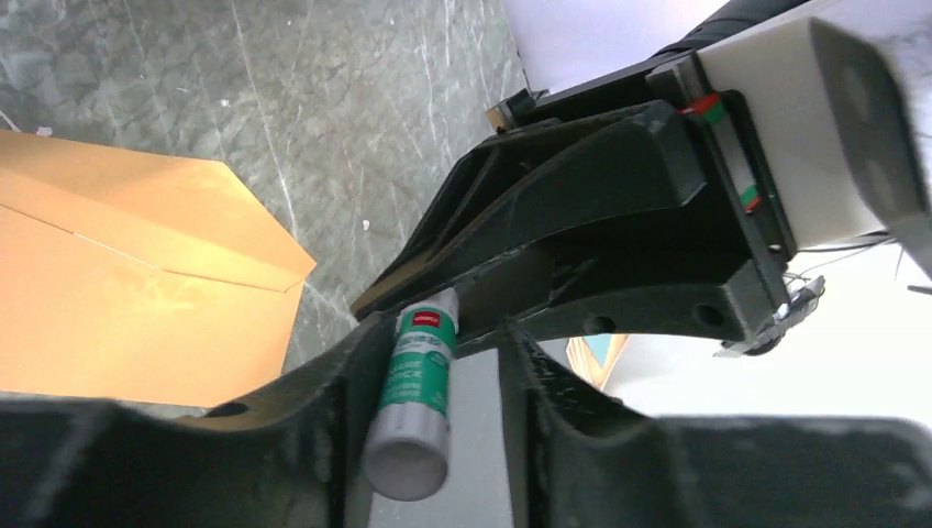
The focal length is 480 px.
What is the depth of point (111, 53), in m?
0.29
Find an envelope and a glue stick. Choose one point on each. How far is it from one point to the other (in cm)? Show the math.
Envelope: at (153, 266), depth: about 30.3 cm
Glue stick: at (406, 453), depth: about 10.0 cm
Gap in the image plane: about 19.2 cm
Depth gap = 30.3 - 10.0 = 20.3 cm
Total distance = sqrt(gap in the image plane^2 + depth gap^2) = sqrt(19.2^2 + 20.3^2) = 27.9 cm
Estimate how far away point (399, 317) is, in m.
0.15
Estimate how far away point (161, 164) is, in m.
0.28
